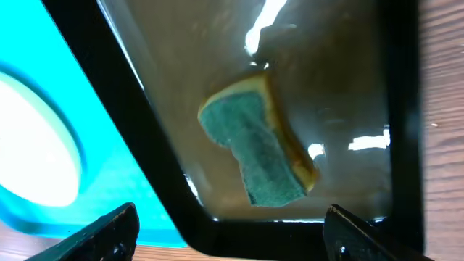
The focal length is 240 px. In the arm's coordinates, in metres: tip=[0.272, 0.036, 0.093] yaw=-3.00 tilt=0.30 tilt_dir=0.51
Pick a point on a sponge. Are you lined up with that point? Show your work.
Sponge: at (241, 119)
Spot straight below the gripper: (265, 116)
Offset right in the picture ≈ -0.018 m
Offset up in the picture ≈ -0.006 m
Picture right, in the arm's axes = (cos(yaw), sin(yaw)) = (cos(-3.00), sin(-3.00)) = (-0.990, -0.141)
Picture up, in the arm's axes = (-sin(yaw), cos(yaw)) = (0.141, -0.990)
Move = offset right * picture right + offset up * picture up = -0.018 * (-0.990, -0.141) + (-0.006) * (0.141, -0.990) = (0.017, 0.008) m
Goal = tip + move = (0.272, 0.036) + (0.017, 0.008) = (0.289, 0.044) m
Length of the move = sqrt(0.017^2 + 0.008^2) = 0.019 m
Lined up (within 0.02 m)? 0.019 < 0.02, so yes
